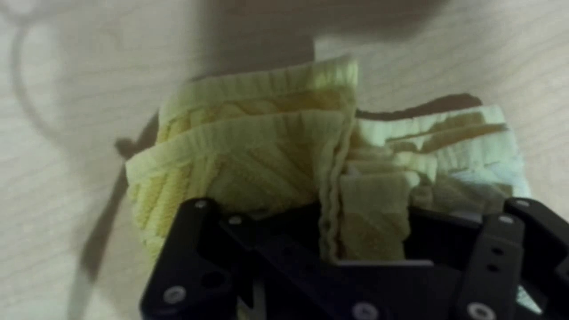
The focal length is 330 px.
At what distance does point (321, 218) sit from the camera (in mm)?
125

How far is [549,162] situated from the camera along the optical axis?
15.9cm

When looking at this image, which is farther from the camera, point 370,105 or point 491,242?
point 370,105

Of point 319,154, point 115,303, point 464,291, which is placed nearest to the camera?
point 464,291

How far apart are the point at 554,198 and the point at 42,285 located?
0.848 feet

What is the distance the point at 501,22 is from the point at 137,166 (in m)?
0.189

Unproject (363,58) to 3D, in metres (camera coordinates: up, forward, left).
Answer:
(0.053, 0.167, -0.040)

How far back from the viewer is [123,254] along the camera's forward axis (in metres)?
0.166

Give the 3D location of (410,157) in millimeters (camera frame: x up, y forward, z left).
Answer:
(2, 140, -53)

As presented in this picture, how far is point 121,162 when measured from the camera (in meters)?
0.171

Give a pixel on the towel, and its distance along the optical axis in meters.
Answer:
(262, 164), 0.134 meters

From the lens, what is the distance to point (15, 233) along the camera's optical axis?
0.560ft

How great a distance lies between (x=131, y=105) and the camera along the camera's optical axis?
173mm

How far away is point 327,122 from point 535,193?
0.113 m

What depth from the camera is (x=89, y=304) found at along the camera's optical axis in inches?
6.50

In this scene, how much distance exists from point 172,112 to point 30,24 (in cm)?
11.1

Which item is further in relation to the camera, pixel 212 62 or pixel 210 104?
pixel 212 62

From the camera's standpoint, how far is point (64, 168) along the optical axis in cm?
17.2
